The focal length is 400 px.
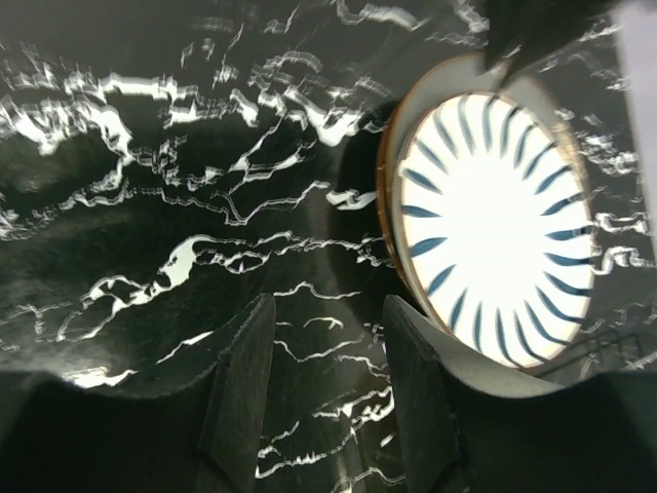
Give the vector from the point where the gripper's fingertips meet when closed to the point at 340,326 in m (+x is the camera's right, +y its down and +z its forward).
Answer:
(0.007, 0.031, 0.119)

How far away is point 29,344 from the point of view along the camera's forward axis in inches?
7.47

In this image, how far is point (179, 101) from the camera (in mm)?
234

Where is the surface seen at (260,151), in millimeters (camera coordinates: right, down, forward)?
(-46, -63, 254)

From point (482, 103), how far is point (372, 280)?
0.161 meters

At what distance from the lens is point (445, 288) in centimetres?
26.9

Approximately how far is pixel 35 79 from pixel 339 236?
18.8 centimetres

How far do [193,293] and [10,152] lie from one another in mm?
111

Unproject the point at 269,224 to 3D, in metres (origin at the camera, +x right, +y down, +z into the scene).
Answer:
(-0.039, -0.017, 0.252)

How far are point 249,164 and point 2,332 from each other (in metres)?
0.152

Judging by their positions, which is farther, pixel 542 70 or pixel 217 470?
pixel 542 70

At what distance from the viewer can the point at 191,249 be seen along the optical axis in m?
0.229

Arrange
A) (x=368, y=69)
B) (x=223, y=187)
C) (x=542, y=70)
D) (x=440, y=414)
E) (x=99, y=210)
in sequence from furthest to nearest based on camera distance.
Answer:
(x=542, y=70), (x=368, y=69), (x=223, y=187), (x=99, y=210), (x=440, y=414)

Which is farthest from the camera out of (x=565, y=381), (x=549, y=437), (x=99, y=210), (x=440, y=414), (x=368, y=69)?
(x=565, y=381)

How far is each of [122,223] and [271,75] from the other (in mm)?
133

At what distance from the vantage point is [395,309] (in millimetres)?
127

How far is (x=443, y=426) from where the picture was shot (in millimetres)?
70

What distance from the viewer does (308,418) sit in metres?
0.251

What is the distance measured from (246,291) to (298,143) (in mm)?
103

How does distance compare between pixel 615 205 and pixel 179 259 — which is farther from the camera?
pixel 615 205

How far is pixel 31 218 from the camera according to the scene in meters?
0.195

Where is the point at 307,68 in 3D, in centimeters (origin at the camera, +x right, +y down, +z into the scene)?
(-1.7, -12.6, 27.6)

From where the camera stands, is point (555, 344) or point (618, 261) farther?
point (618, 261)

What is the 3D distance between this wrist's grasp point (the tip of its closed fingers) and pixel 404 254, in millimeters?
118

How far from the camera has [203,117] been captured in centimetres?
23.9

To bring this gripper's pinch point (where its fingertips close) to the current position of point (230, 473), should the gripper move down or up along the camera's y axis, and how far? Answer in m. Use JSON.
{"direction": "down", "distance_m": 0.029}

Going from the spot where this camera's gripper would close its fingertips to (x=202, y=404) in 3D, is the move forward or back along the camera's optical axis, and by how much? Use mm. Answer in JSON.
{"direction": "back", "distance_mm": 80}
